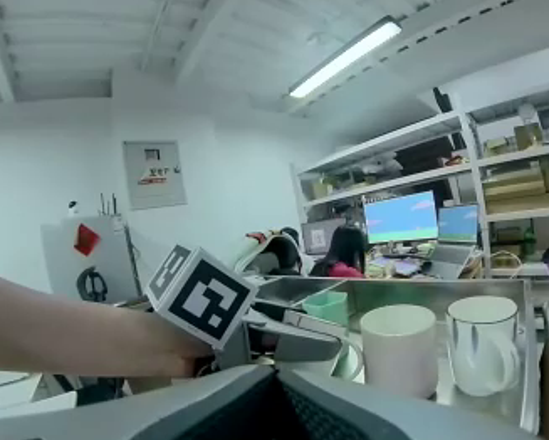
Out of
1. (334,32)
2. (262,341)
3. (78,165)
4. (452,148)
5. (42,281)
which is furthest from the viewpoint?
(452,148)

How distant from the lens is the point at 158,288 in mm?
210

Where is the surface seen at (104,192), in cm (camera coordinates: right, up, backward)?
(-139.8, 25.2, -188.0)

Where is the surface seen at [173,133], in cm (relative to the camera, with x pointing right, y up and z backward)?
(-88.5, 77.5, -212.8)

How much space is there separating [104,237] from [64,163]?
92.9 cm

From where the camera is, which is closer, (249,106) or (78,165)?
(78,165)

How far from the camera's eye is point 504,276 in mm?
1479

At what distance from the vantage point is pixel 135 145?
1.917m

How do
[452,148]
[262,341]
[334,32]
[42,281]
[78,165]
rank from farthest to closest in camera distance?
[452,148] → [334,32] → [78,165] → [42,281] → [262,341]

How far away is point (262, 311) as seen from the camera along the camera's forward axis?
0.295 meters

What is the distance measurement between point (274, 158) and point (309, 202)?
0.673 metres

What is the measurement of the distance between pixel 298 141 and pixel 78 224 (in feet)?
8.886

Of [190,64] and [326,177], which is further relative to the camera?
[326,177]

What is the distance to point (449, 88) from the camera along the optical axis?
3.846 metres

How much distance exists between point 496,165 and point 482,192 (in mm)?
233

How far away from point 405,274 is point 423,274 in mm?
117

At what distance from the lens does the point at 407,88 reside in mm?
2477

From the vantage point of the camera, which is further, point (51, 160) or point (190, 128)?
point (190, 128)

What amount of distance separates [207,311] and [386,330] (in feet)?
0.645

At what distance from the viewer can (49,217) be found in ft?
5.238

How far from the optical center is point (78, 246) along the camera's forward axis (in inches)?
51.06

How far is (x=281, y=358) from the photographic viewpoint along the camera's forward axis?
0.718ft

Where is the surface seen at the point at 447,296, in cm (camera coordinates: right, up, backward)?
(28.3, -12.0, -35.4)
